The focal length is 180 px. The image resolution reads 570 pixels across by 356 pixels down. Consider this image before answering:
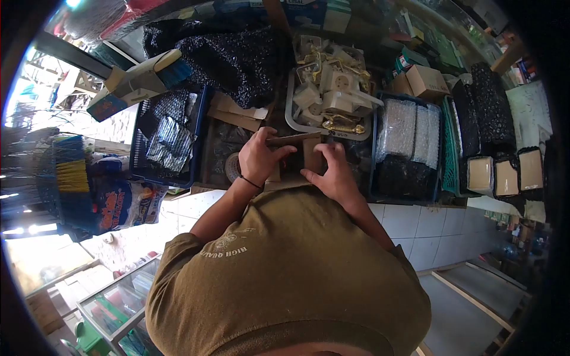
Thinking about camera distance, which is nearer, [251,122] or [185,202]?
[251,122]

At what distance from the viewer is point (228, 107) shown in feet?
1.558

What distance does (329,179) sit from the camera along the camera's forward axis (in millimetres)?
335

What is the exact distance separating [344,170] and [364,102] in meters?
0.201

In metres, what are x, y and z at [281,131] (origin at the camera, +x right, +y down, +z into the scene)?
(0.011, -0.145, 0.516)

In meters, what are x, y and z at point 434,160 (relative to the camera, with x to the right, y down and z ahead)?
(0.422, -0.056, 0.354)

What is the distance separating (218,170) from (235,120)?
0.158m

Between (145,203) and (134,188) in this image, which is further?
(145,203)

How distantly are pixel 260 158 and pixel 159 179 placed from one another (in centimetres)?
35.2

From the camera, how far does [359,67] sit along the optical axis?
428 mm

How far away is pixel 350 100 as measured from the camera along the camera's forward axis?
39.5cm

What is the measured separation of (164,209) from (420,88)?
1761 mm

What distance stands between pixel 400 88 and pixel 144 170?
0.861 m

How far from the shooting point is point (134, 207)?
51.4 cm

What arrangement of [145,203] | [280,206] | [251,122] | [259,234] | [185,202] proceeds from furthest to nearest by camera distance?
1. [185,202]
2. [145,203]
3. [251,122]
4. [280,206]
5. [259,234]

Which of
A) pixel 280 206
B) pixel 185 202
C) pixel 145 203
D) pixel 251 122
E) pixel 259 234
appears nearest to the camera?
pixel 259 234

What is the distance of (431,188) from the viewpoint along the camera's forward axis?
0.379m

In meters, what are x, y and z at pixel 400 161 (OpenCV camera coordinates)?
(0.314, -0.052, 0.389)

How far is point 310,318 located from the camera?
124mm

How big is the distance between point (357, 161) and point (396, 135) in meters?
0.155

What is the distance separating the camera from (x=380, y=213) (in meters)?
1.256

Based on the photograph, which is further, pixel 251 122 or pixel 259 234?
pixel 251 122

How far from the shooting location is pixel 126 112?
57.63 inches
